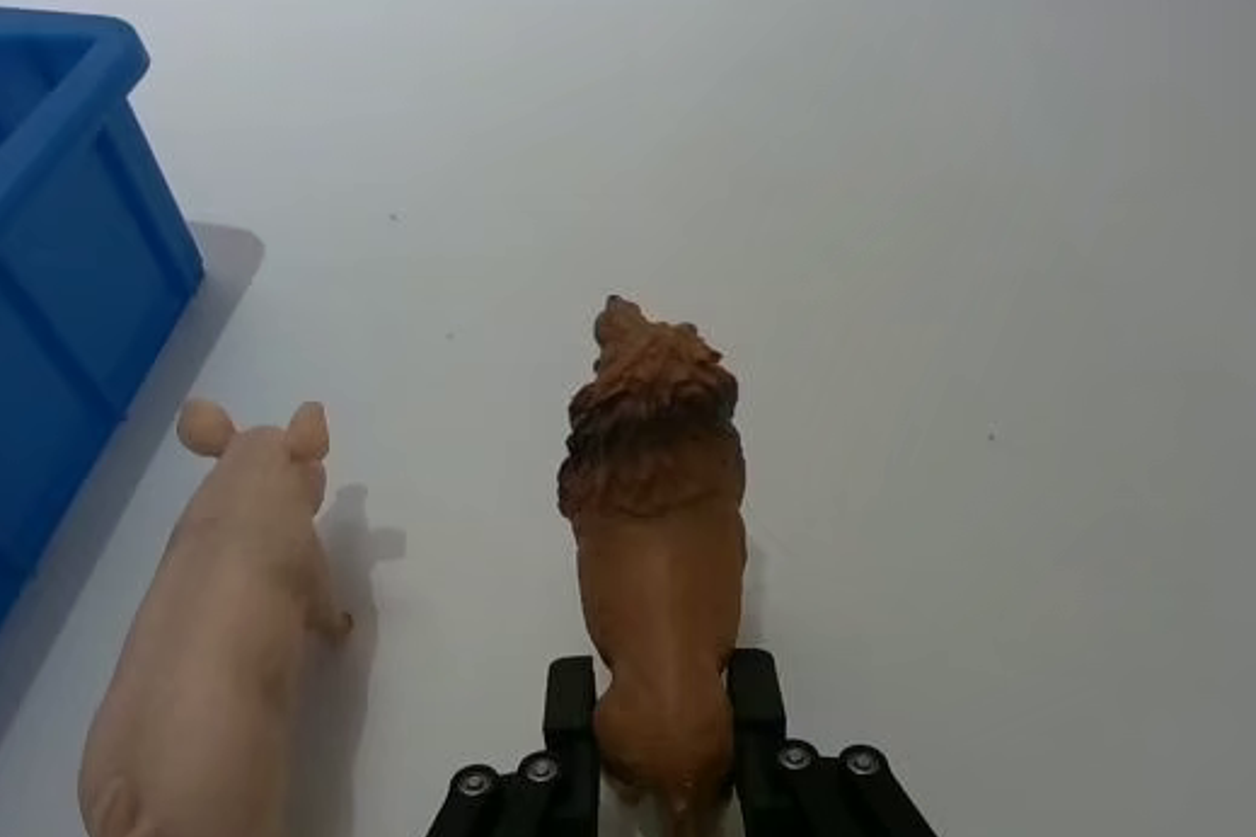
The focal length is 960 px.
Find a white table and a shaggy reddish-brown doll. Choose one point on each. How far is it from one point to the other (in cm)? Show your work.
White table: at (1073, 226), depth: about 29.4 cm
Shaggy reddish-brown doll: at (654, 526), depth: about 16.7 cm
Gap in the image plane: about 15.6 cm
Depth gap = 29.4 - 16.7 = 12.7 cm
Straight-line distance = sqrt(gap in the image plane^2 + depth gap^2) = sqrt(15.6^2 + 12.7^2) = 20.1 cm
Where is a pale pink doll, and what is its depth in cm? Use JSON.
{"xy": [214, 644], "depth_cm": 16.3}
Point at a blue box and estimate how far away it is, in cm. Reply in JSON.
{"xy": [13, 318], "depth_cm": 21.0}
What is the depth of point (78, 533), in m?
0.235
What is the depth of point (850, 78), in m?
0.341
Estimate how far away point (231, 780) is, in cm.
15.5
